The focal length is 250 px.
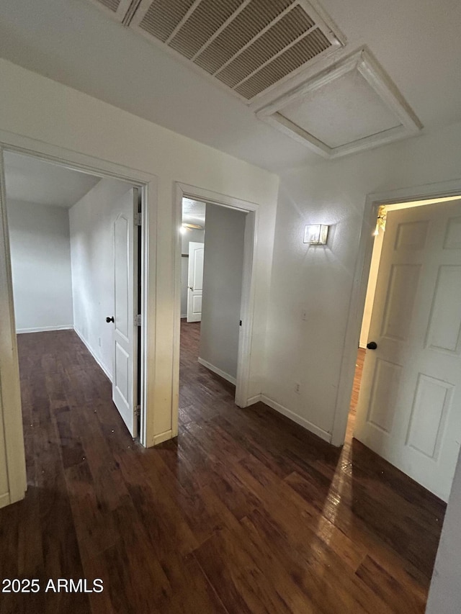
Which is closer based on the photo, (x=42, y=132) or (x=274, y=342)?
(x=42, y=132)

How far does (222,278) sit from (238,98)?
216 centimetres

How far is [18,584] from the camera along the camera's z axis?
1.16 m

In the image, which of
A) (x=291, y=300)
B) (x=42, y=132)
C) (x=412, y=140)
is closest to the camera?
(x=42, y=132)

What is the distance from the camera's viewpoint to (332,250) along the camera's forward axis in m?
2.13

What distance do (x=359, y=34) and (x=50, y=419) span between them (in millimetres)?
3332

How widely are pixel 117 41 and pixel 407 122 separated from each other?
1580 mm

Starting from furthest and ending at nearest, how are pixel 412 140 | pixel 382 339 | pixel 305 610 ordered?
pixel 382 339 > pixel 412 140 > pixel 305 610

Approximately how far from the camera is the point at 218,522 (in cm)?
149

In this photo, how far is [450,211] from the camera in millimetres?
1656

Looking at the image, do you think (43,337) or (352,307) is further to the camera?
(43,337)

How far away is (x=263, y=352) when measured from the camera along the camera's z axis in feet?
9.17

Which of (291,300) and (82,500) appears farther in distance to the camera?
(291,300)

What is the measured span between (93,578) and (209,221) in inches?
135

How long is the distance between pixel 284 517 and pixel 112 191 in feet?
10.5

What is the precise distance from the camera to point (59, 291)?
16.7ft

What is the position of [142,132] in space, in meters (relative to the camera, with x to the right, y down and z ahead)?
(-0.58, -1.17, 1.66)

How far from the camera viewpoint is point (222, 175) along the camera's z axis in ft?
6.86

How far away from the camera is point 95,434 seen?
2168 mm

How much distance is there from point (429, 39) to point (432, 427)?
2169 millimetres

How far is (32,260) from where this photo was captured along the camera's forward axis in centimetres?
475

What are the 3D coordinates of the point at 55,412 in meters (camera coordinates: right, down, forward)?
(-1.71, 1.03, 2.43)

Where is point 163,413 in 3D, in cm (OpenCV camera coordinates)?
(-56, 90, 210)
